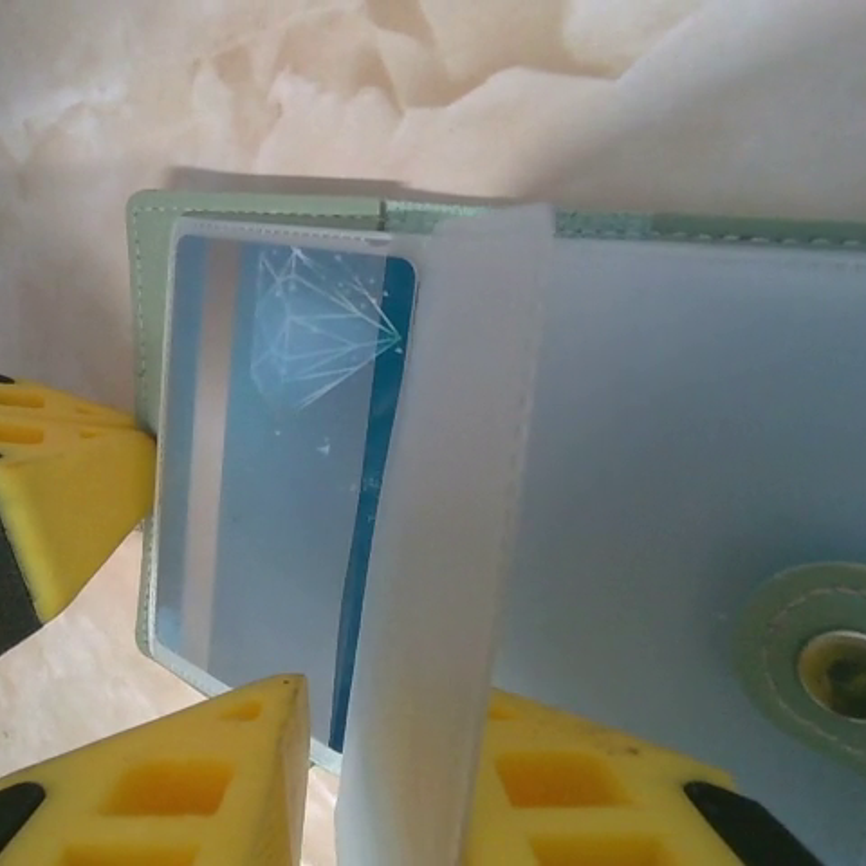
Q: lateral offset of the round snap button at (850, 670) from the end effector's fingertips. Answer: Maybe 2.0in right.
